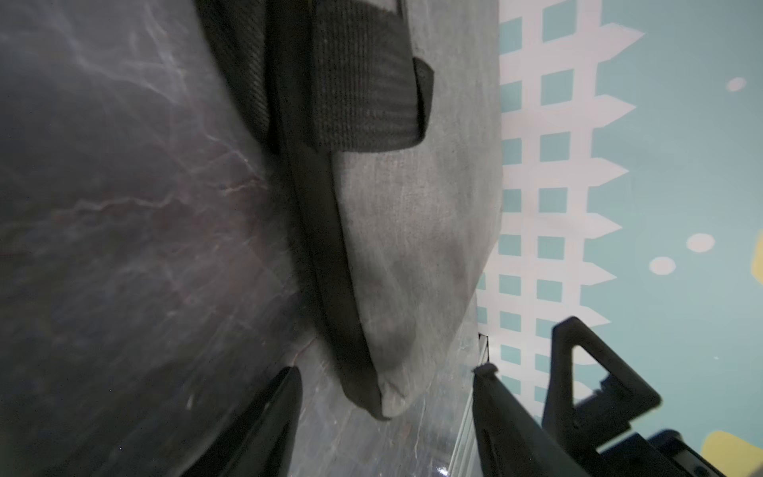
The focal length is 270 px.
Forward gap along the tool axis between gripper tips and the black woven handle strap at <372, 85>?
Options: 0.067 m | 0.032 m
0.032 m
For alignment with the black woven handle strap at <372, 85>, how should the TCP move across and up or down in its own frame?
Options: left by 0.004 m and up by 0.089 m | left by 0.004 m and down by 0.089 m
left by 0.004 m and up by 0.089 m
